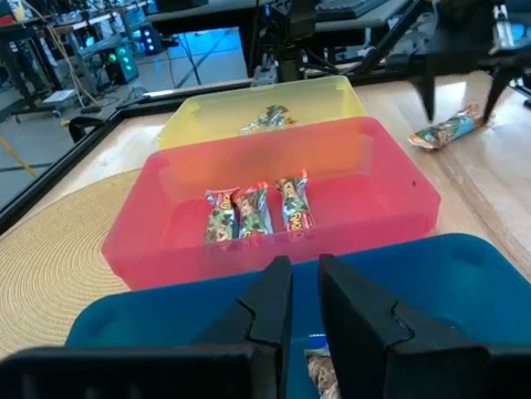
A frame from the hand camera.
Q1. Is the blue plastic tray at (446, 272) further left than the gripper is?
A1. no

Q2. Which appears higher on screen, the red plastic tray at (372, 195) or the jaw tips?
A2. the red plastic tray at (372, 195)

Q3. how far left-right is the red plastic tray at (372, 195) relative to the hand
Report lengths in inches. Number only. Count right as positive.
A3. +4.0

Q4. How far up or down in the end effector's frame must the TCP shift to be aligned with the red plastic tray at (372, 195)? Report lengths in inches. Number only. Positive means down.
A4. +2.8

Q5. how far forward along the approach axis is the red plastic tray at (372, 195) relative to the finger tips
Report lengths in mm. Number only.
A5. 274

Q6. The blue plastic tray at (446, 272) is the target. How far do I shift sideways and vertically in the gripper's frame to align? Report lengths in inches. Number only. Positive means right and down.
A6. +4.1, +2.5

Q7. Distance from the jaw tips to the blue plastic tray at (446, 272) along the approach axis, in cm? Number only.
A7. 10.3

